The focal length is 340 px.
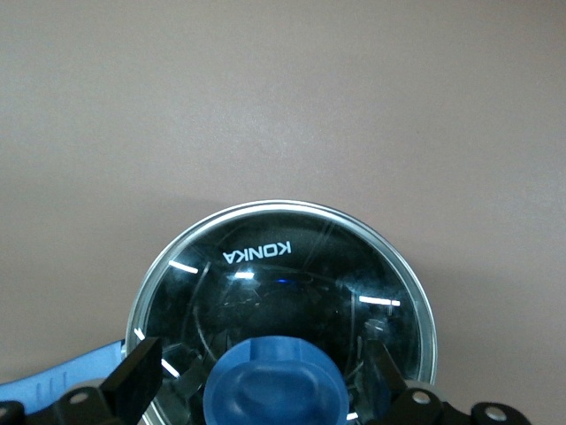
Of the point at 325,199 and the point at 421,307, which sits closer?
the point at 421,307

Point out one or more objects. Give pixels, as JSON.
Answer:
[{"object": "glass lid", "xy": [284, 291]}]

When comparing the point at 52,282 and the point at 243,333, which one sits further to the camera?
the point at 52,282

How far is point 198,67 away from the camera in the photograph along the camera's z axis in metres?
0.265

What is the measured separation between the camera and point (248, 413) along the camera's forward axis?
5.57 inches

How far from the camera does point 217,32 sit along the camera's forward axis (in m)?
0.263

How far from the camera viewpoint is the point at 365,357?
0.459 feet

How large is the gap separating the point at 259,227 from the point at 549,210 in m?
0.237

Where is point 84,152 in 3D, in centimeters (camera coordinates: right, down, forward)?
(-16.2, -5.1, 27.4)

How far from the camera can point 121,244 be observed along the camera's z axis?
10.97 inches

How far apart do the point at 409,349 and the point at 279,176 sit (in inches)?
5.99

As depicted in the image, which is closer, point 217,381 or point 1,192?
point 217,381

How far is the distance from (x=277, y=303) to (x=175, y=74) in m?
0.196

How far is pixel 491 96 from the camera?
0.856 ft

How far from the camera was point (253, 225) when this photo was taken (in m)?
0.180

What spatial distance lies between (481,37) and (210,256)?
0.256m

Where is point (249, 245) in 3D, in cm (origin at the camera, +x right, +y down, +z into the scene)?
(-1.9, 1.6, 18.2)

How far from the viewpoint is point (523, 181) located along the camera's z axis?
0.871ft
